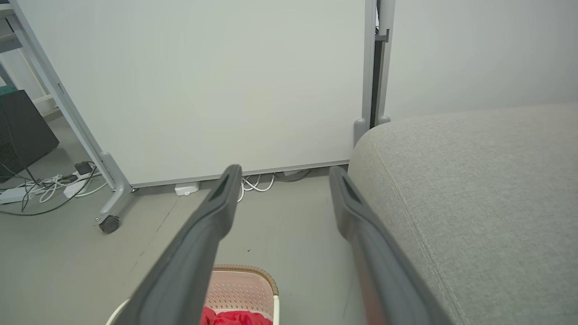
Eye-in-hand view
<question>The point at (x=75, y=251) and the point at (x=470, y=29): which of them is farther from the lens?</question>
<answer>The point at (x=75, y=251).</answer>
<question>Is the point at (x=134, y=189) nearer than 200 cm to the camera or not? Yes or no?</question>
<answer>Yes.</answer>
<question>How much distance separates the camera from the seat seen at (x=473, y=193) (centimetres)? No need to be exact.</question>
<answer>Around 25 cm.</answer>
